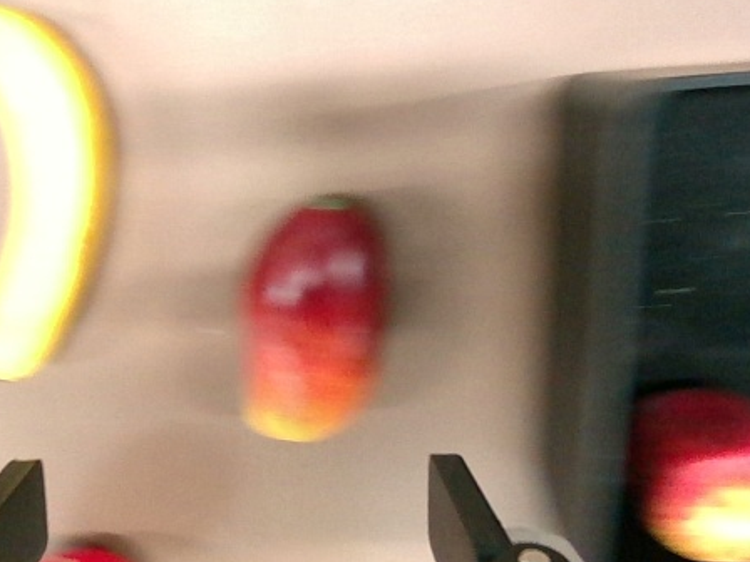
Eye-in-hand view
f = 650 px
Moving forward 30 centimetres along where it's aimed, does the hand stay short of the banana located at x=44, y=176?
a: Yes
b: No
b
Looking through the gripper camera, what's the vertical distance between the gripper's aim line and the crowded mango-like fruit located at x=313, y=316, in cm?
1.5 centimetres up
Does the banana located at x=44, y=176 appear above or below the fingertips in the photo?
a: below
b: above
b
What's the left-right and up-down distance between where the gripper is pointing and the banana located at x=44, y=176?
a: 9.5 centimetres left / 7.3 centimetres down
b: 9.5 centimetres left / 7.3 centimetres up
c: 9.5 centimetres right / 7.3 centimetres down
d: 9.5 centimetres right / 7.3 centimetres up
b
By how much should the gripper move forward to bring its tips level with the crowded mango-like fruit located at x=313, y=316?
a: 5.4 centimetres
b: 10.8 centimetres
b
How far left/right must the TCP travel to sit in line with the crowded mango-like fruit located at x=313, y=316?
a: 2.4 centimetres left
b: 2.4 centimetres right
b
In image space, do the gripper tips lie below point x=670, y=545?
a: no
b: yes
a
